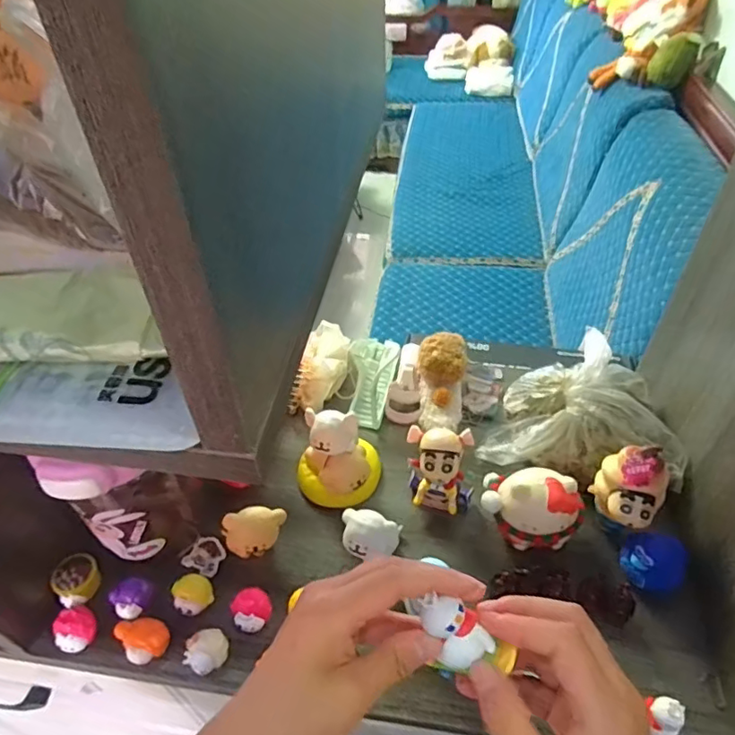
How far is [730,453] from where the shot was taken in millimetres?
384

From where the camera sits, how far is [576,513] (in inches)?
16.75

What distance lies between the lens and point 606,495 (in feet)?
1.375

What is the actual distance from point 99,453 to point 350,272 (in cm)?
260.6

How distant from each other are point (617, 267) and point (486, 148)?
1.543m

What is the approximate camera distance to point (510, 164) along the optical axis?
2.392 meters

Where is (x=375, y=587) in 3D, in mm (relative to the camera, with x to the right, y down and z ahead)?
(4, 106, 259)

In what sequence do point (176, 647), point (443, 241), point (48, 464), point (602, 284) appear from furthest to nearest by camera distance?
point (443, 241), point (602, 284), point (176, 647), point (48, 464)

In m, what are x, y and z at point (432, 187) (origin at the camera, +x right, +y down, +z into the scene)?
(0.275, -0.759, 2.281)

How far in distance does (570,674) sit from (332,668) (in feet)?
0.362

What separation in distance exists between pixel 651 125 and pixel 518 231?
66.3cm

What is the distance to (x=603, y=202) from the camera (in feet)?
4.784

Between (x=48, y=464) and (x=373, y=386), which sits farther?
(x=373, y=386)

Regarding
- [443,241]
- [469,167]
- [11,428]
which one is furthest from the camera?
[469,167]

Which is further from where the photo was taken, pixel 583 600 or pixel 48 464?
pixel 583 600

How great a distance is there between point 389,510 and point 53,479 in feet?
0.864

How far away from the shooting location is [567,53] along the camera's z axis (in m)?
2.202

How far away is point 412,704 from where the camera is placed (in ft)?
1.195

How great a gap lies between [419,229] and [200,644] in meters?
1.822

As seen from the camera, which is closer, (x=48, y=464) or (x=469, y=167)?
(x=48, y=464)

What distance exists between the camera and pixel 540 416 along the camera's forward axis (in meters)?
0.491

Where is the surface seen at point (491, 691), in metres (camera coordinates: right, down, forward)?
(0.060, 0.156, 0.260)

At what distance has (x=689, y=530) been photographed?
429 mm
